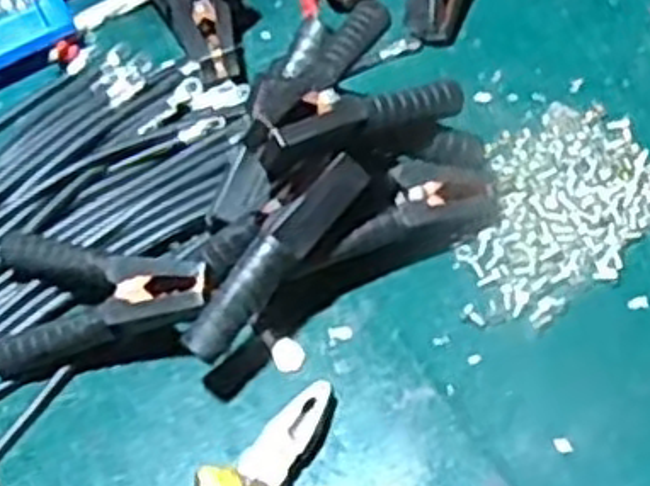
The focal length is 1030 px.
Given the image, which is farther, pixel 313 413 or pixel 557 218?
pixel 557 218

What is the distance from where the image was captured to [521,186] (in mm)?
646

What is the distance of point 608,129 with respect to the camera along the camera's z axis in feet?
2.20

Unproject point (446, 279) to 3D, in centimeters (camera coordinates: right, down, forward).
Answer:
(7.4, 2.2, 62.7)

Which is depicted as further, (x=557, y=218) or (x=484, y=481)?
(x=557, y=218)

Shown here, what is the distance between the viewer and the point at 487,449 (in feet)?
1.85

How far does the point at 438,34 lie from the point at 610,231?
0.623 ft

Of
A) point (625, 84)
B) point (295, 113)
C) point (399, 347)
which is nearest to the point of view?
point (295, 113)

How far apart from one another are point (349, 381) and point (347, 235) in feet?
0.28

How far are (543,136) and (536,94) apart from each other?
0.04 metres

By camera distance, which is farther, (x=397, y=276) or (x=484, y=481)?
(x=397, y=276)

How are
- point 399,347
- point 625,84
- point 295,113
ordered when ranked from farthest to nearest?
point 625,84 → point 399,347 → point 295,113

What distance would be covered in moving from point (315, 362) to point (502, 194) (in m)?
0.16

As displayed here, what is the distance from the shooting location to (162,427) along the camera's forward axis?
59.6 cm

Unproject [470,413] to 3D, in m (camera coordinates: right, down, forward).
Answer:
(0.082, 0.096, 0.577)

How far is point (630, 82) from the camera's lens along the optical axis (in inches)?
27.48

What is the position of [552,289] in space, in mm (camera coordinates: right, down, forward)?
(135, 28, 607)

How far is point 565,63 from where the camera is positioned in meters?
0.72

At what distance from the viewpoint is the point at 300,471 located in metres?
0.56

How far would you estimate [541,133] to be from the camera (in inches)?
26.56

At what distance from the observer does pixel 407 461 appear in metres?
0.56

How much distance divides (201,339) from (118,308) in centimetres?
5.8

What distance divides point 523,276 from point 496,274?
0.02 metres
